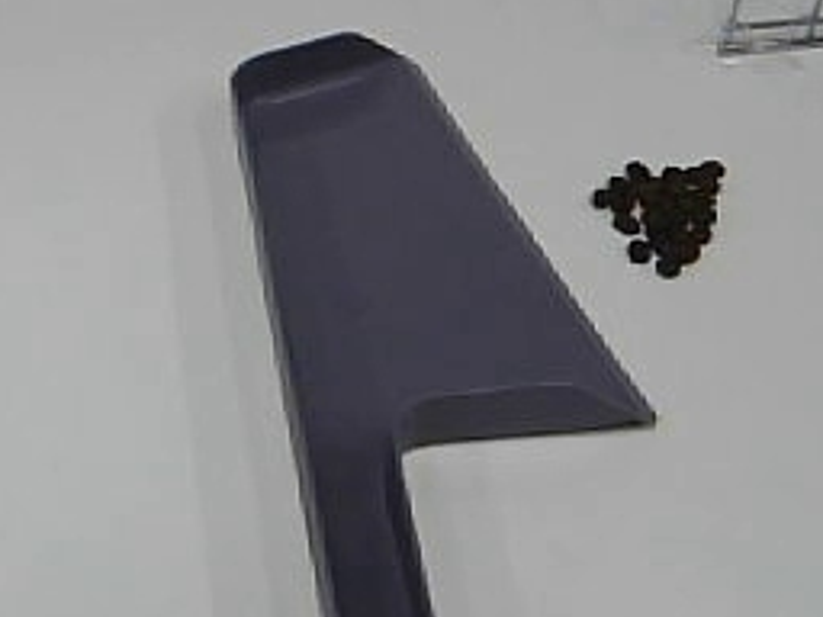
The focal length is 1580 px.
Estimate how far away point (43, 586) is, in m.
0.461
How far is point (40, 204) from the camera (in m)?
0.579
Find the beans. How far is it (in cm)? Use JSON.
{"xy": [663, 210], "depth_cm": 56.6}
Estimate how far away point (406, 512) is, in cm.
46.7
